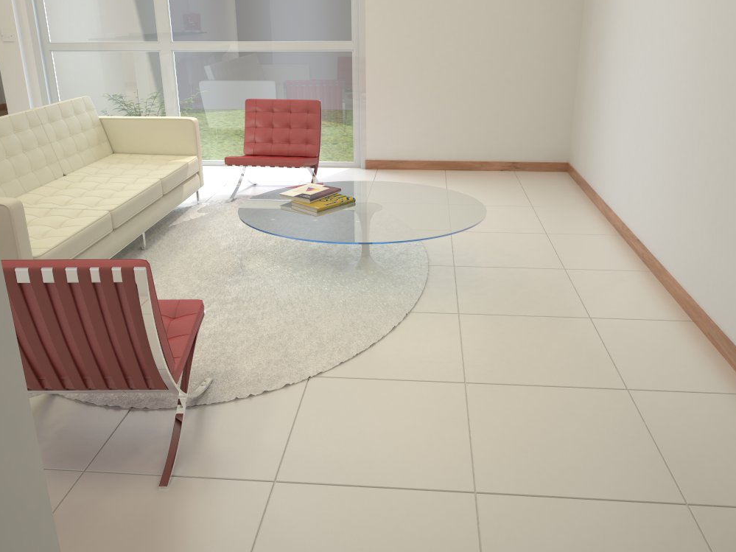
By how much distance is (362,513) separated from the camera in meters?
2.20

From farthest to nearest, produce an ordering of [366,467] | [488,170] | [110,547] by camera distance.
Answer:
[488,170], [366,467], [110,547]

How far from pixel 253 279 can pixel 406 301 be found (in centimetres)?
98

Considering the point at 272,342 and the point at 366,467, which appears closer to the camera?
the point at 366,467

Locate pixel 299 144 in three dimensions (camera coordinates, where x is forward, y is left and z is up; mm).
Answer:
(5765, 612, 1171)

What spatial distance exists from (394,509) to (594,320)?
177 centimetres

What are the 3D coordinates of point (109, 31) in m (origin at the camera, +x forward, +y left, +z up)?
(6.50, 2.63, 2.49)

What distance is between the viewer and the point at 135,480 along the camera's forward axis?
92.6 inches

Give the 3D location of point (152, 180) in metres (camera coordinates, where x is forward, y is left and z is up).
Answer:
(4.56, 1.52, 0.67)

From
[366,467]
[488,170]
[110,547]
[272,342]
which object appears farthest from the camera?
[488,170]

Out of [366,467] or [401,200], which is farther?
[401,200]

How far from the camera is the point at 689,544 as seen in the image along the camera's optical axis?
2062 mm

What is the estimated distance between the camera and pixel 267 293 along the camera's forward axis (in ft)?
12.5

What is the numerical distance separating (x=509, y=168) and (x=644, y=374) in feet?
13.0

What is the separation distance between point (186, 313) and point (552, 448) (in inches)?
60.9

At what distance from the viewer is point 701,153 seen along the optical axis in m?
3.38

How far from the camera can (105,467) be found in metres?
2.42

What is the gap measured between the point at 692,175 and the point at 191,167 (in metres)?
3.61

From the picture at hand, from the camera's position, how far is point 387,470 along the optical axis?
239 centimetres

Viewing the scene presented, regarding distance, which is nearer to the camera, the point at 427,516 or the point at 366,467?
the point at 427,516

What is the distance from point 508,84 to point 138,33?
3756mm

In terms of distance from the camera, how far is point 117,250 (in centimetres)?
404

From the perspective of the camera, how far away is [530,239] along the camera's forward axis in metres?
4.68
